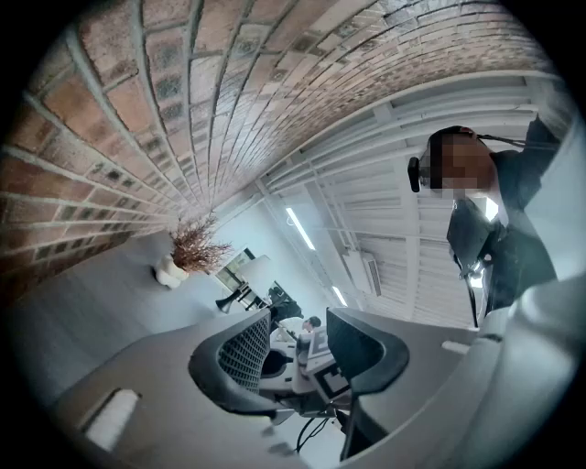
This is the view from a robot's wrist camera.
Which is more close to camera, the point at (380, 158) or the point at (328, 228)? the point at (380, 158)
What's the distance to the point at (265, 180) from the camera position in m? 3.28m
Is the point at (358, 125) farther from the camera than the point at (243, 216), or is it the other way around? the point at (243, 216)
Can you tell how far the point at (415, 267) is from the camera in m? 2.10m
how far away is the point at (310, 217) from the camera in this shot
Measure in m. 3.37m
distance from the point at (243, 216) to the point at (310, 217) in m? 1.79m
